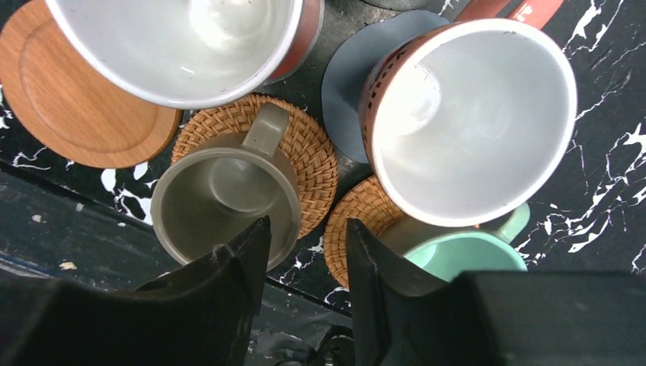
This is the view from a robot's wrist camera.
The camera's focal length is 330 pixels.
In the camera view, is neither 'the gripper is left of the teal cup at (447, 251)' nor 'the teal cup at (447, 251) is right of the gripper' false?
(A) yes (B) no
A
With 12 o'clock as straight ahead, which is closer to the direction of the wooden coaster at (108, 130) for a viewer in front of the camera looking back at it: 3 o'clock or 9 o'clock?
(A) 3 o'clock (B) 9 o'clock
A
